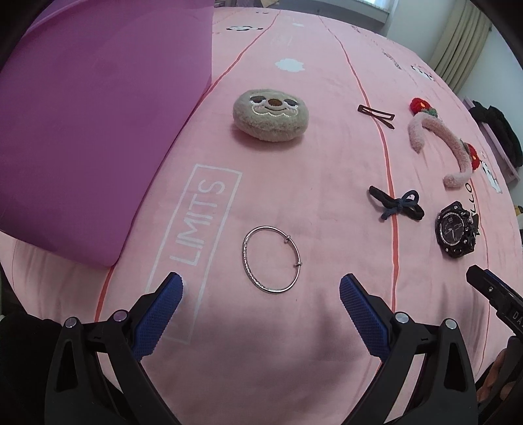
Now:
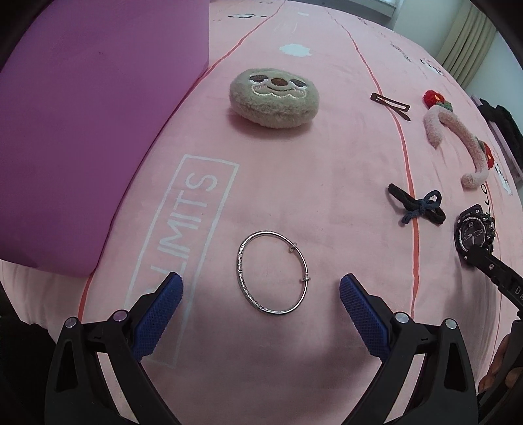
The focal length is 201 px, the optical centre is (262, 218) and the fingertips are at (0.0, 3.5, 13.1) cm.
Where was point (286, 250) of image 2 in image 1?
[281, 241]
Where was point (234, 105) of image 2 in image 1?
[237, 122]
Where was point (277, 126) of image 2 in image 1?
[273, 140]
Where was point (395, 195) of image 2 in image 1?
[374, 195]
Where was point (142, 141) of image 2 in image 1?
[158, 151]
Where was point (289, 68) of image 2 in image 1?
[284, 85]
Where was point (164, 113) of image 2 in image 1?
[175, 126]
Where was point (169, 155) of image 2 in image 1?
[182, 164]
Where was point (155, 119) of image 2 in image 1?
[169, 132]
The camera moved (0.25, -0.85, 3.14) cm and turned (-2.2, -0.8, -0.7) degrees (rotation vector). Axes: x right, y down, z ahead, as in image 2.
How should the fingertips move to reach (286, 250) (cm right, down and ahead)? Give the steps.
Same point in image 1: (281, 241)
Lens distortion: small
Without the rotation = (281, 241) rotated by (2.2, 0.8, 0.7) degrees = (284, 233)
Parallax in y = 233 - 250 = -17 px
Pixels from centre = 233 - 218 = 15 px
Depth = (focal length * move down - pixels from centre * move ahead) / parallax = (201 * (-0.85) - 15 * 3.14) / (-17) = (-170.85 - 47.1) / (-17) = -217.95 / (-17) = 12.8 cm
Right of the camera = (x - centre x) * depth / focal length = (286 - 262) * 12.8 / 201 = 1.5 cm
Down from the camera = (y - centre y) * depth / focal length = (250 - 218) * 12.8 / 201 = 2.0 cm
Offset = (right, down, depth) - fingertips = (1.5, 2.0, 12.8) - (0.0, 3.5, 13.1) = (1.5, -1.5, -0.3) cm
Between the fingers? maybe
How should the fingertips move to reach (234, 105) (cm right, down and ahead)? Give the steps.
Same point in image 1: (237, 122)
Lens distortion: too large to triangulate
Depth by eye ≈ 14.4 cm
Right of the camera ≈ -2.2 cm
Down from the camera ≈ -9.3 cm
Offset = (right, down, depth) - fingertips = (-2.2, -9.3, 14.4) - (0.0, 3.5, 13.1) = (-2.2, -12.8, 1.3) cm
Between the fingers? no
